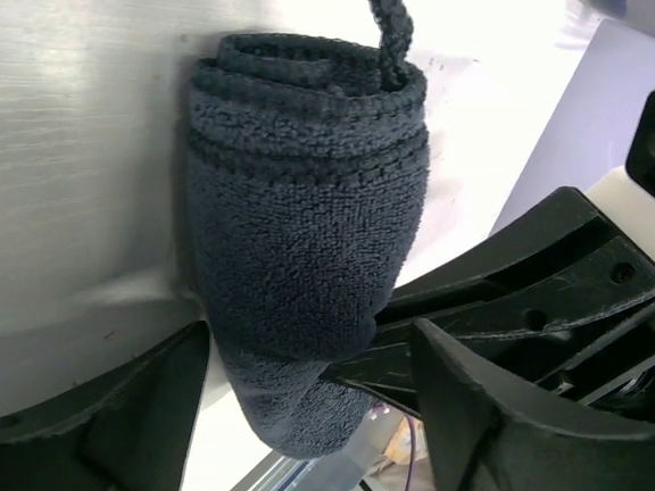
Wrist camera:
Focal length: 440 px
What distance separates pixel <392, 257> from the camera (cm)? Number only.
11.4
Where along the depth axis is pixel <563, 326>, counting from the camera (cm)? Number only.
14.9
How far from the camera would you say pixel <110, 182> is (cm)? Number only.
9.9
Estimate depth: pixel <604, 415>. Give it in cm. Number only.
6.9
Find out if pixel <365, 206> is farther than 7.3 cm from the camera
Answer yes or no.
Yes
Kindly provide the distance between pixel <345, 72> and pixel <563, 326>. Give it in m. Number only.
0.113
